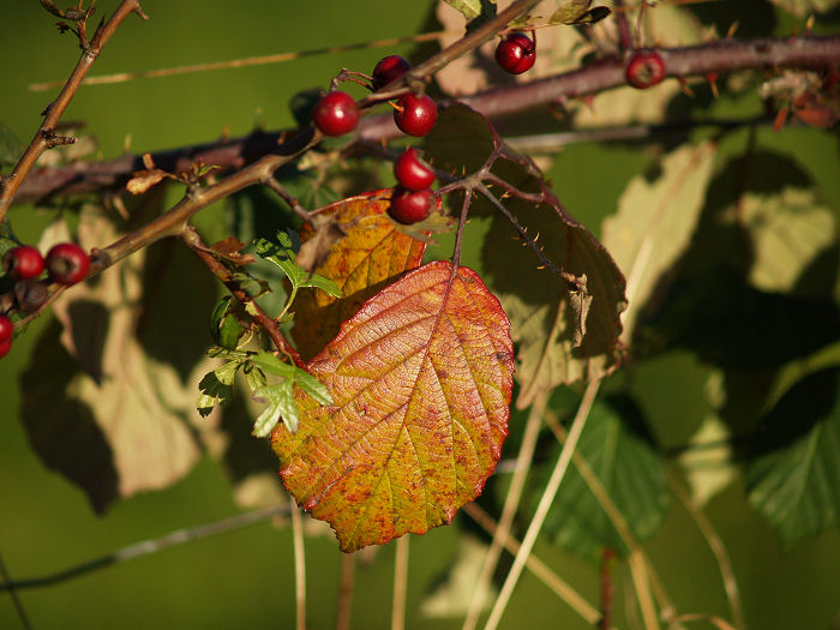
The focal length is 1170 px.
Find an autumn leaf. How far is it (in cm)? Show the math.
Location: (403, 411)
Endpoints: (336, 533), (475, 274)
Size in the image = √((475 - 336)² + (533 - 274)²) = 294 px
Physical size ≈ 5.8 cm
Distance = focal length × physical size / size in the image = 1170 × 5.8 / 294 = 23.1 cm
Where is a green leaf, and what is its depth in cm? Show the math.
Location: (617, 478)
Endpoints: (583, 555), (635, 406)
Size in the image = √((635 - 583)² + (555 - 406)²) = 158 px
Physical size ≈ 4.7 cm
Distance = focal length × physical size / size in the image = 1170 × 4.7 / 158 = 34.8 cm
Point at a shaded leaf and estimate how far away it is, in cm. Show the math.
Location: (521, 277)
Endpoints: (456, 105), (593, 376)
Size in the image = √((593 - 456)² + (376 - 105)²) = 304 px
Physical size ≈ 6.8 cm
Distance = focal length × physical size / size in the image = 1170 × 6.8 / 304 = 26.2 cm
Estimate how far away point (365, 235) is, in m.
0.247
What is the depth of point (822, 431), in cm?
33.9
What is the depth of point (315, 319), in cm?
24.8
